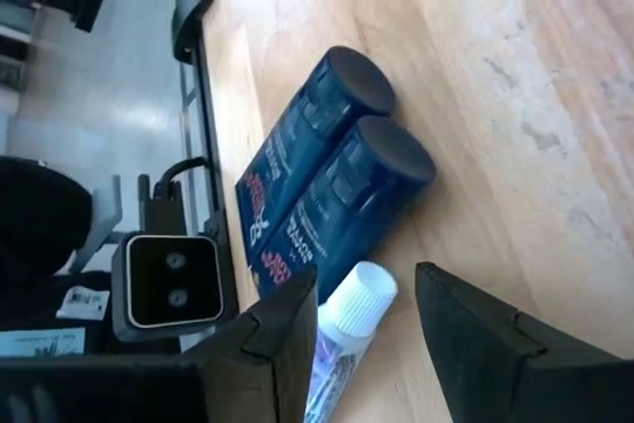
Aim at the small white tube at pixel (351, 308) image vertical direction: Down.
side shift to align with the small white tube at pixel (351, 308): 0.4 centimeters left.
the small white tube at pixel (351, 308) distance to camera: 11.6 centimeters.
